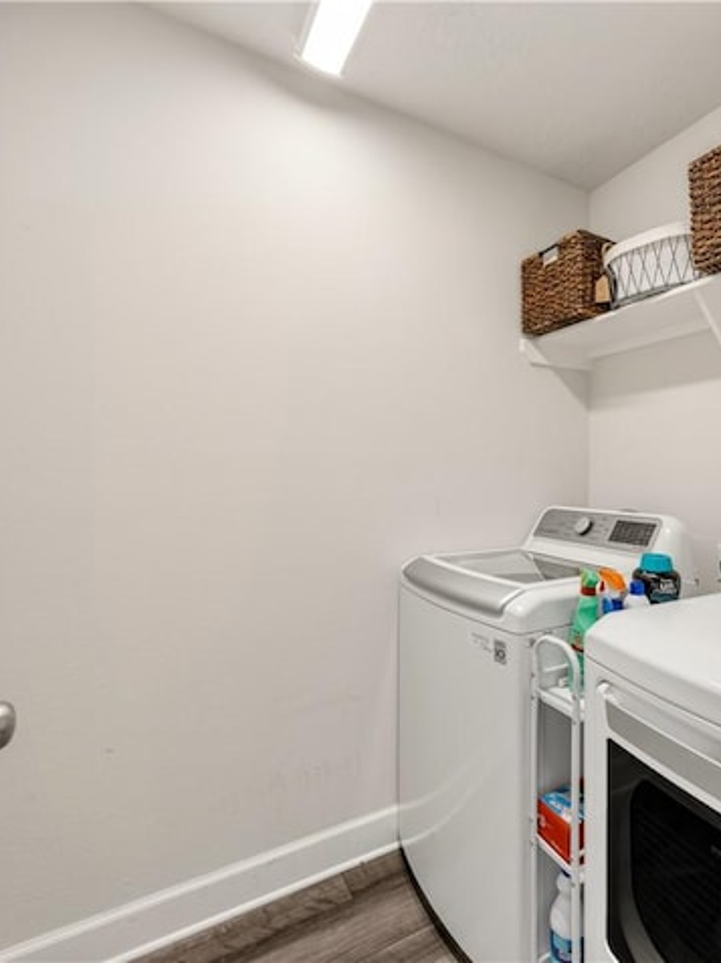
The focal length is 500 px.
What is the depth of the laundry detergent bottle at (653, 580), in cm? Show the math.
Edge pixels: (656, 551), (656, 604)
True size: about 12.8 cm
Size in the image = 604 - 551 = 53 px
Distance = focal length * true size / size in the image = 500 * 12.8 / 53 = 120.8 cm
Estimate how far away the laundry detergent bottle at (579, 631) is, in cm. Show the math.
Edge pixels: (595, 572), (577, 668)
True size: about 22.5 cm
Size in the image = sqrt((595 - 577)^2 + (668 - 572)^2) = 98 px
Distance = focal length * true size / size in the image = 500 * 22.5 / 98 = 114.8 cm
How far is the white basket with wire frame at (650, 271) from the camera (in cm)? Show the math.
Edge pixels: (606, 277), (691, 249)
True size: about 27.3 cm
Size in the image = sqrt((691 - 606)^2 + (277 - 249)^2) = 89 px
Distance = focal length * true size / size in the image = 500 * 27.3 / 89 = 153.4 cm
